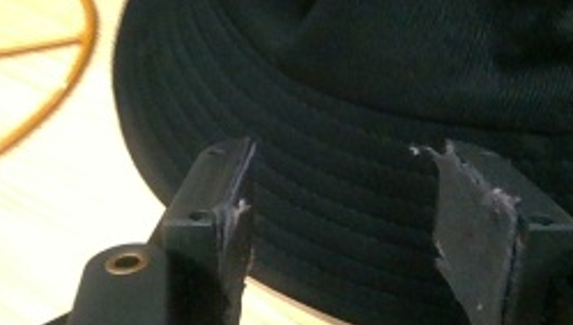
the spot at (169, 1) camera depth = 23.8 cm
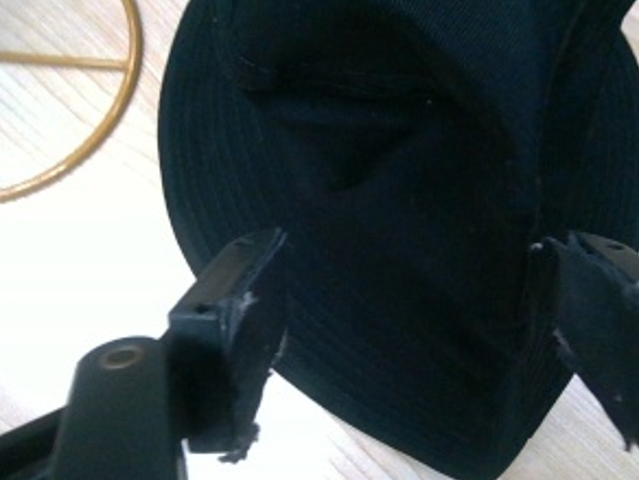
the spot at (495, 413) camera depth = 19.6 cm
